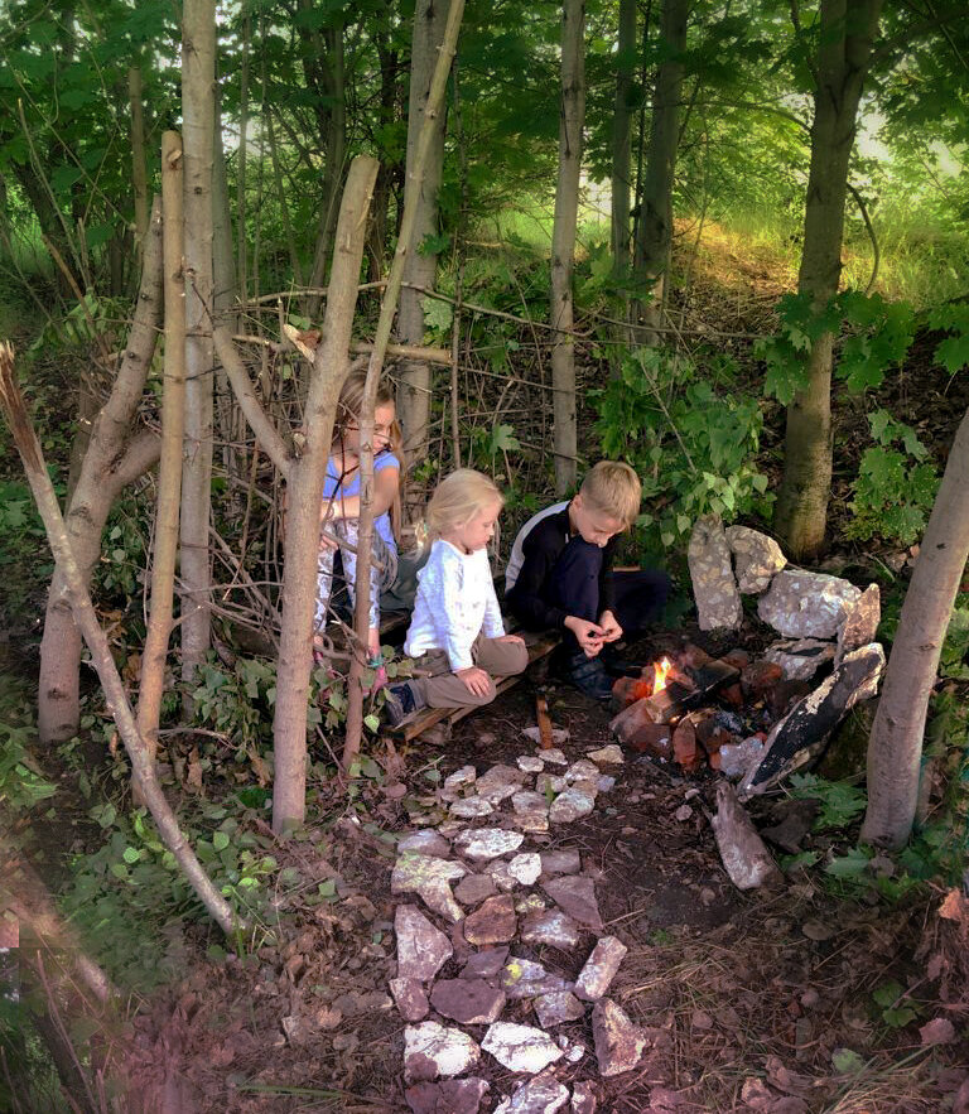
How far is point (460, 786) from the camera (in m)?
3.580
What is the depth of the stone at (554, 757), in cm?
380.3
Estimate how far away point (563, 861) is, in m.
3.133
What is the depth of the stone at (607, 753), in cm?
379.9
